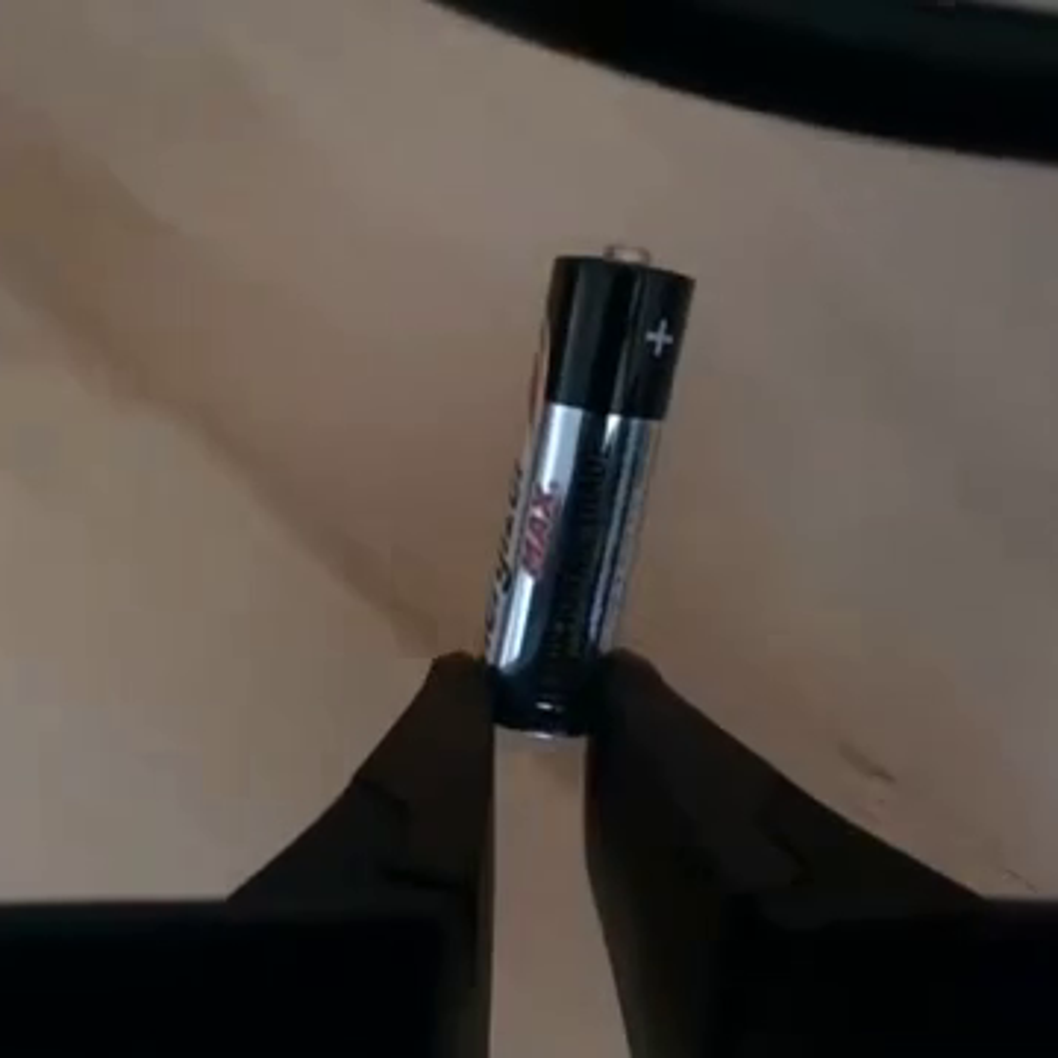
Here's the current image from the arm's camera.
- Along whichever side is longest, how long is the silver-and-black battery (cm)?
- 4.9 cm.
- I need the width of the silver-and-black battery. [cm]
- 1.3 cm.
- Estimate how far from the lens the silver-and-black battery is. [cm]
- 9.2 cm.
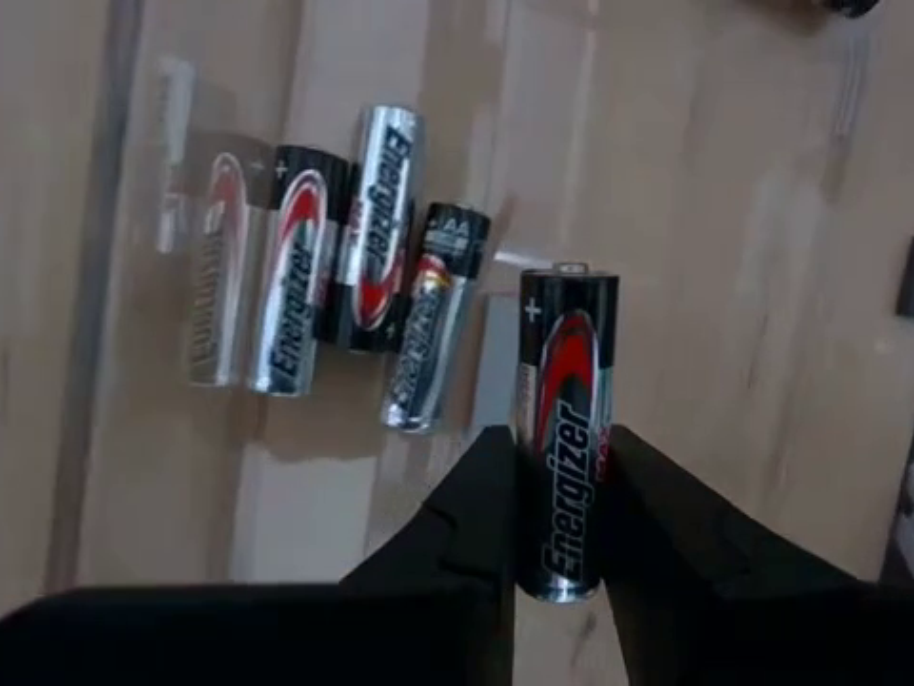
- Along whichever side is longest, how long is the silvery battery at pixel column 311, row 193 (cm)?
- 4.9 cm.
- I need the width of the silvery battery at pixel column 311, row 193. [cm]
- 1.2 cm.
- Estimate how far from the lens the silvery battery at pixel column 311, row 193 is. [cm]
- 12.1 cm.
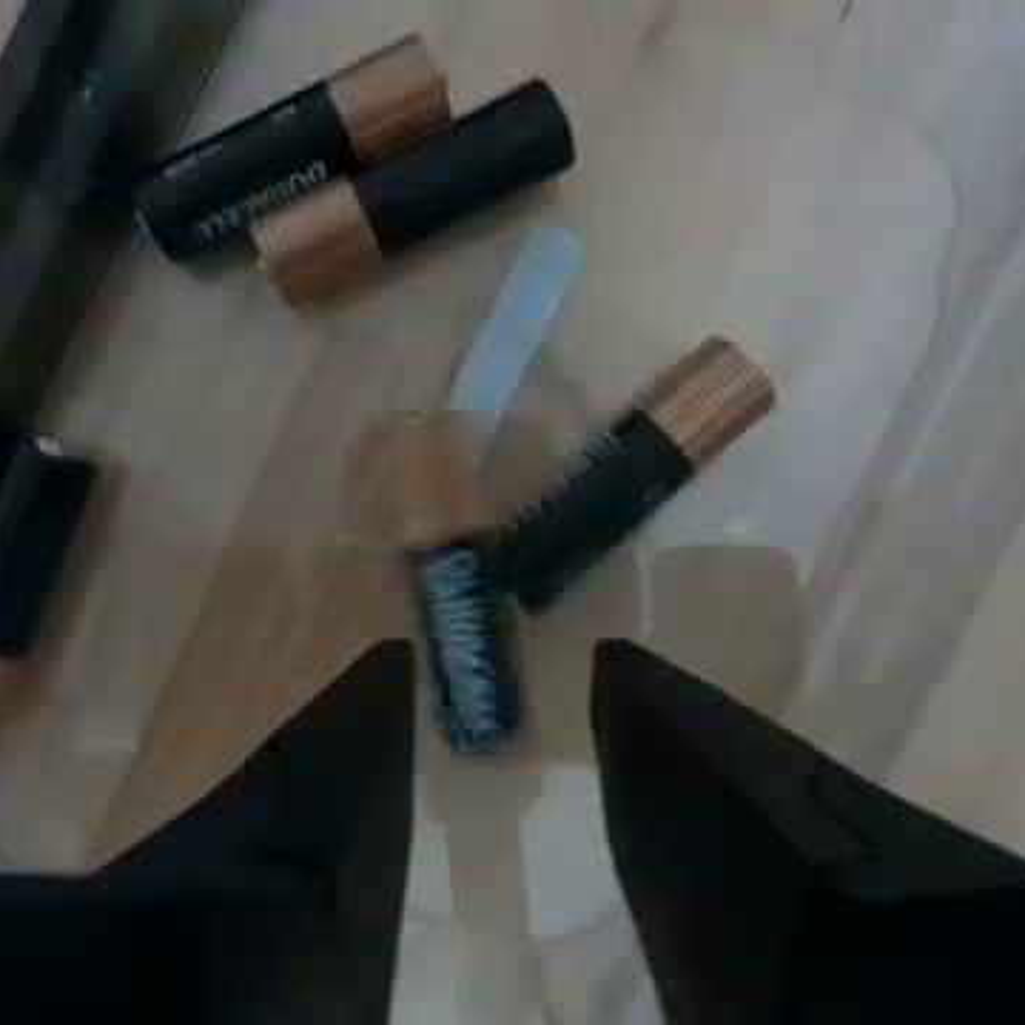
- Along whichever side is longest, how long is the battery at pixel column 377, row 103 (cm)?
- 4.8 cm.
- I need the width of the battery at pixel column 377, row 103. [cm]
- 1.3 cm.
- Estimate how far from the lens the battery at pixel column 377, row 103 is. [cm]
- 13.1 cm.
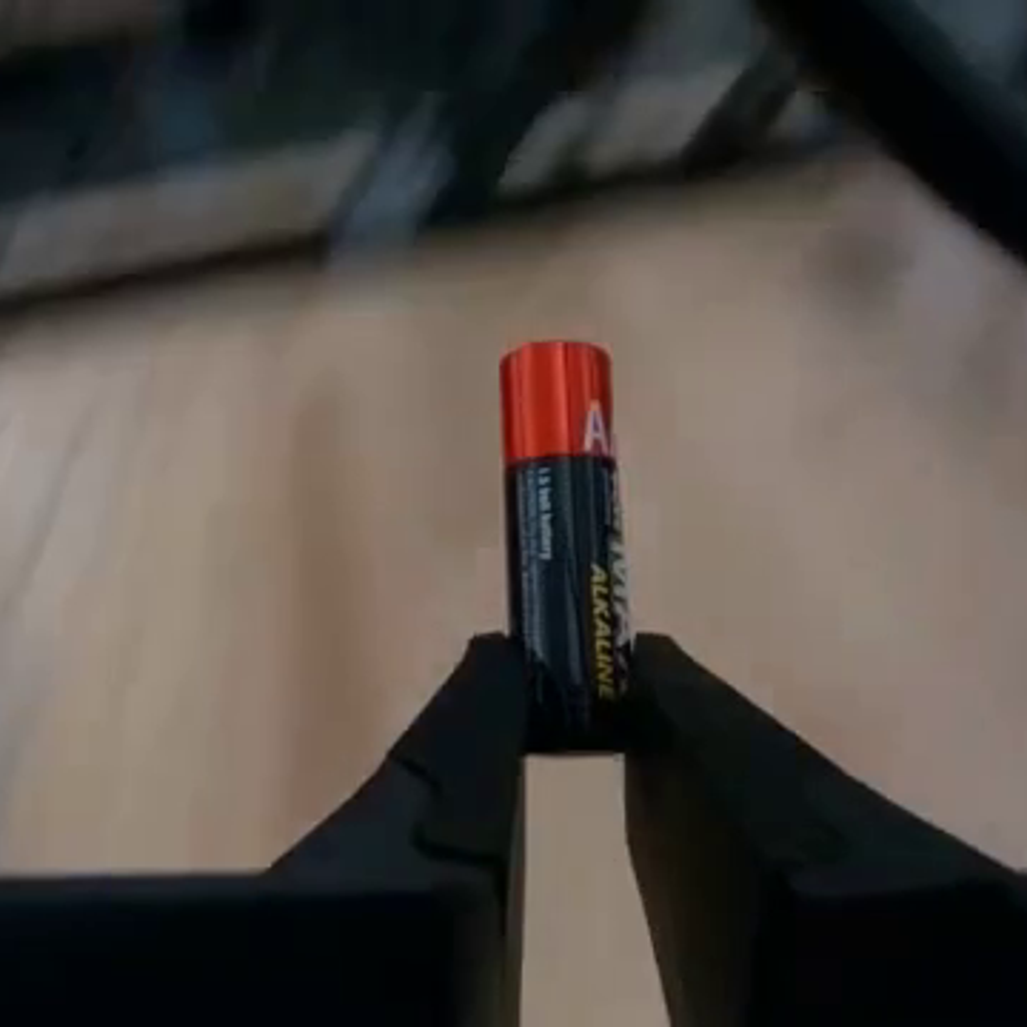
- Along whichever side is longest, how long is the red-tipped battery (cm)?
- 4.5 cm.
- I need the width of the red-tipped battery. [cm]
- 1.2 cm.
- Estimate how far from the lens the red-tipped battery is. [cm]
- 9.6 cm.
